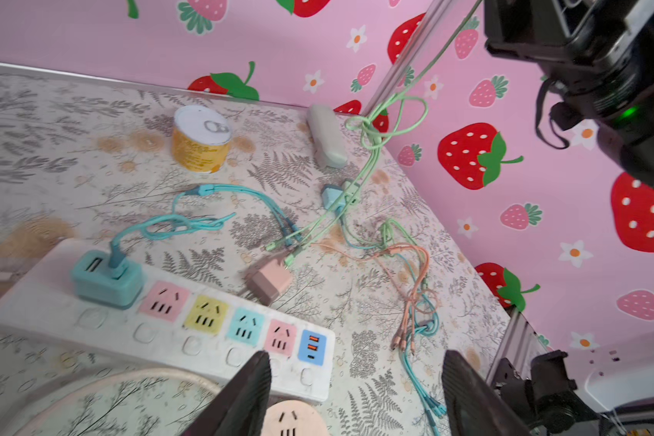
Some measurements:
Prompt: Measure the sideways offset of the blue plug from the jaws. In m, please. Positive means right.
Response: -0.20

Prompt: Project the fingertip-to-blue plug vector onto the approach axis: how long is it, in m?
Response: 0.11

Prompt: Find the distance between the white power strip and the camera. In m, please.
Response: 0.22

